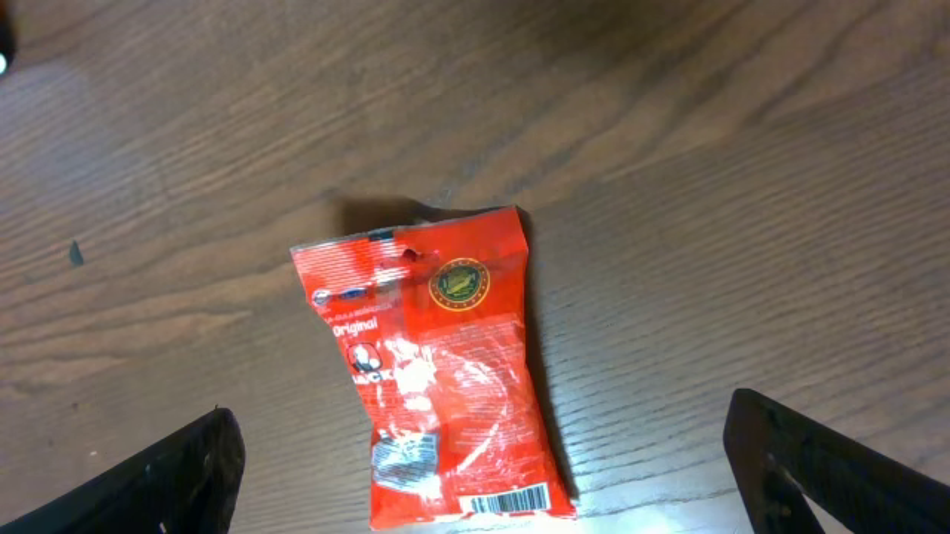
**Question:** Determine whether the packet at (x=413, y=288) is positioned to the right of the gripper in the frame. (yes/no)
**Answer:** No.

**Question:** Would the hand remain short of the packet at (x=413, y=288) following a 30 centimetres forward move along its axis? (yes/no)
**Answer:** No.

